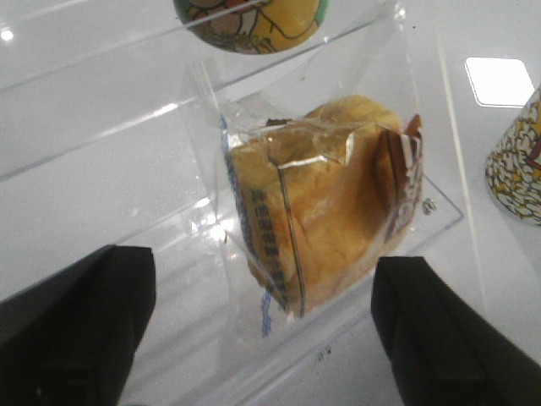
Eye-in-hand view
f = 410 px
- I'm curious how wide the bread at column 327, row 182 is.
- 7.6 cm or so.
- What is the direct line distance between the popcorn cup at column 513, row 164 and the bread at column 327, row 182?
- I get 25.0 cm.
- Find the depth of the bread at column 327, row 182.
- Roughly 15.6 cm.
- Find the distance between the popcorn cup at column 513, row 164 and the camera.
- Looks like 33.5 cm.
